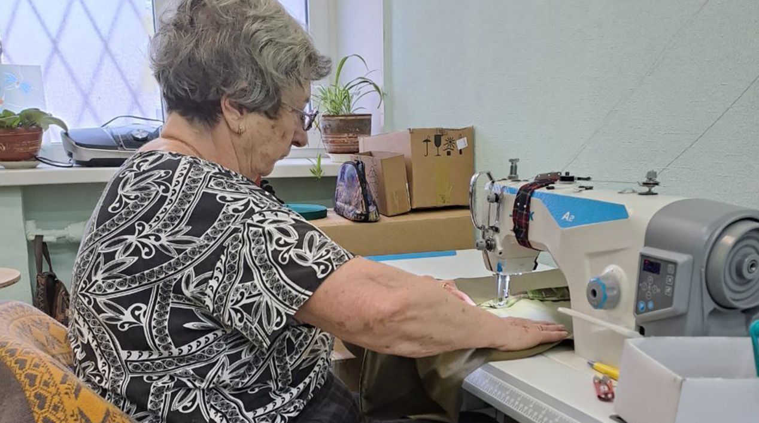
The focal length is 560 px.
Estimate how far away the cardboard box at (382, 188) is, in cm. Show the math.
Edges: (382, 151), (382, 215)
Physical size parallel to the image plane ≈ 22.5 cm
Size in the image = 215 − 151 = 64 px
Distance = focal length × physical size / size in the image = 560 × 22.5 / 64 = 196.9 cm
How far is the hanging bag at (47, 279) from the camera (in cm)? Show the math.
Edges: (35, 235), (66, 324)
Physical size parallel to the image plane ≈ 38.9 cm
Size in the image = √((66 − 35)² + (324 − 235)²) = 94 px
Distance = focal length × physical size / size in the image = 560 × 38.9 / 94 = 231.7 cm
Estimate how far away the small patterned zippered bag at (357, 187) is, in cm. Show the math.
Edges: (345, 161), (364, 222)
Physical size parallel to the image plane ≈ 22.2 cm
Size in the image = √((364 − 345)² + (222 − 161)²) = 64 px
Distance = focal length × physical size / size in the image = 560 × 22.2 / 64 = 194.2 cm
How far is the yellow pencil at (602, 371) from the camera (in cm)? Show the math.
Edges: (587, 362), (618, 376)
Physical size parallel to the image plane ≈ 5.4 cm
Size in the image = √((618 − 587)² + (376 − 362)²) = 34 px
Distance = focal length × physical size / size in the image = 560 × 5.4 / 34 = 88.9 cm
